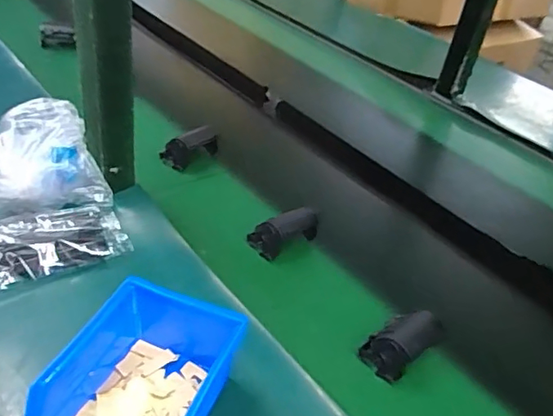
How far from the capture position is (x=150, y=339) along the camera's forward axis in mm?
465

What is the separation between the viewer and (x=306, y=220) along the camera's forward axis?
594 millimetres

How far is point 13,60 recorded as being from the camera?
2.969ft

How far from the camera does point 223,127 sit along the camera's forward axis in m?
0.918

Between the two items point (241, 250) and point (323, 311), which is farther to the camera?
point (241, 250)

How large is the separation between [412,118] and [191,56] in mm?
439

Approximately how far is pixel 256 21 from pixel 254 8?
3.04 inches

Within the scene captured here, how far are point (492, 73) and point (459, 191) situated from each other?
49.1cm

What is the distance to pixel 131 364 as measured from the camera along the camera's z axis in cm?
44.0

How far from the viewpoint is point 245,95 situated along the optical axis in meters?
0.948

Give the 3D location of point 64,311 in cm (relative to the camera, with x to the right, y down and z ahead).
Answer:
(-20.1, 9.9, 50.2)

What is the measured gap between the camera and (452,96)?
1.017 m

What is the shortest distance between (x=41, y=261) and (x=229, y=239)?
0.650ft

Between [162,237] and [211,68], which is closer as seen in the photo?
[162,237]

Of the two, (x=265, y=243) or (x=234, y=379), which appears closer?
(x=234, y=379)

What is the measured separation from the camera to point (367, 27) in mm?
1581

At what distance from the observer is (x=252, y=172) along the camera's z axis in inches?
34.80

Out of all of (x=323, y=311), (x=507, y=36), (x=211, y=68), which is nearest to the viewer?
(x=323, y=311)

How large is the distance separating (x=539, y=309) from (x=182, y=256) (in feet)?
1.364

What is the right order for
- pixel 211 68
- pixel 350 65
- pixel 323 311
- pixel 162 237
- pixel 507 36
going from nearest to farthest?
pixel 323 311, pixel 162 237, pixel 211 68, pixel 350 65, pixel 507 36

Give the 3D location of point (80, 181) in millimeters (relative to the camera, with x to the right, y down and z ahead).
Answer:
(-215, -28, 589)

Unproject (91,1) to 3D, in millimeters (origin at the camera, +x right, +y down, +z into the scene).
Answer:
(-168, -187, 496)

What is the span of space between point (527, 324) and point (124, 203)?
491mm
